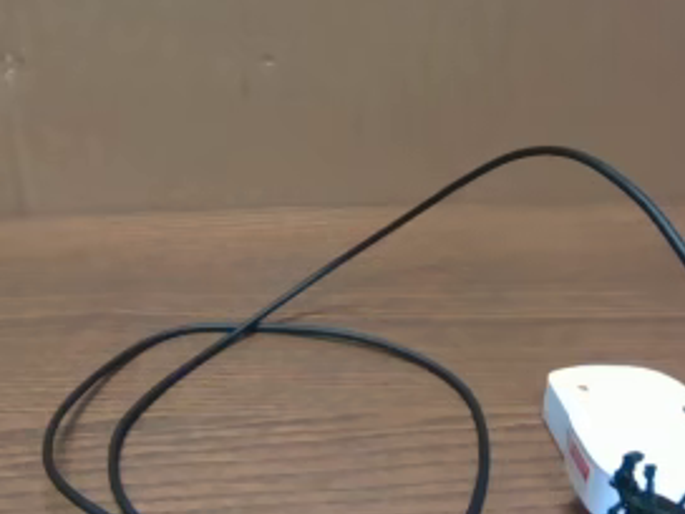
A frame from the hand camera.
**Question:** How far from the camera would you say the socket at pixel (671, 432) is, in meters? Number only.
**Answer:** 0.318

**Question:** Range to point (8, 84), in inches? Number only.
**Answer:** 22.7

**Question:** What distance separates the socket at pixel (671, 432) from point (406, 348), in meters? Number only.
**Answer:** 0.169

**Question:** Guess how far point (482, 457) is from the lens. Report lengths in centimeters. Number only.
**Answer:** 38.7

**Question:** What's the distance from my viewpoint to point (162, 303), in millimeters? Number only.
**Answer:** 501

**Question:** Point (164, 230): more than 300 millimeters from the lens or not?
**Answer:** Yes.

